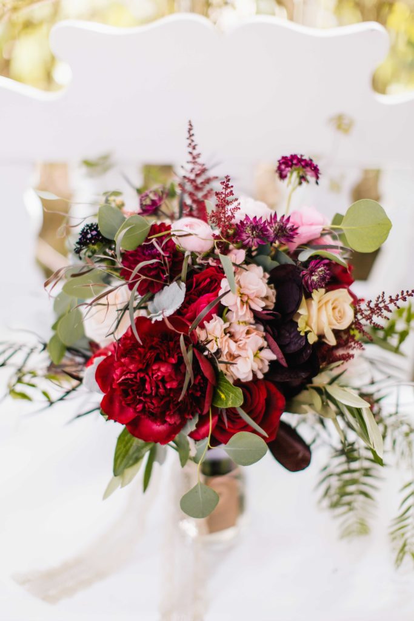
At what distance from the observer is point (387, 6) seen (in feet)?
6.80

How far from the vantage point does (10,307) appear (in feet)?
3.92

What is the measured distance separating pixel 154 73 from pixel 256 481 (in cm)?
83

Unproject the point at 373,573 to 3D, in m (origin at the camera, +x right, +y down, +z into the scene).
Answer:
(0.23, 0.37, 0.64)

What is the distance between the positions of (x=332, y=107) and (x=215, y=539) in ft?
2.88

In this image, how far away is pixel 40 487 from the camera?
79cm

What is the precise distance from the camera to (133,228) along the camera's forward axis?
484 mm

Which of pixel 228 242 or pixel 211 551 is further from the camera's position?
pixel 211 551

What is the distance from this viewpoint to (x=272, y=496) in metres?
0.79

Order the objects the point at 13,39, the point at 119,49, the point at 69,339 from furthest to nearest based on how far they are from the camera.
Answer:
the point at 13,39, the point at 119,49, the point at 69,339

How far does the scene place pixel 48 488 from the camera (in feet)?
2.58

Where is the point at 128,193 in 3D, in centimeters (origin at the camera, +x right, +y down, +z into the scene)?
(-22, -32, 125)

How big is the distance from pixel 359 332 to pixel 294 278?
0.41 feet

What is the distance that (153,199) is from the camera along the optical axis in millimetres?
617

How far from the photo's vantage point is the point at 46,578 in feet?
2.05

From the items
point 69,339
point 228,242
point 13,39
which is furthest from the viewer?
point 13,39

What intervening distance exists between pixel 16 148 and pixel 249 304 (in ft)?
2.55

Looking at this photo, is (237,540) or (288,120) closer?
(237,540)

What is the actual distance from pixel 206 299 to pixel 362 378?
0.34 metres

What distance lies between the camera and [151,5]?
212 cm

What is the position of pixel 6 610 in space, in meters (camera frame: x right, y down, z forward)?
(-0.26, 0.39, 0.58)

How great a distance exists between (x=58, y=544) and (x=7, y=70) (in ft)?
7.29

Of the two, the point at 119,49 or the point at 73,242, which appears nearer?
the point at 73,242
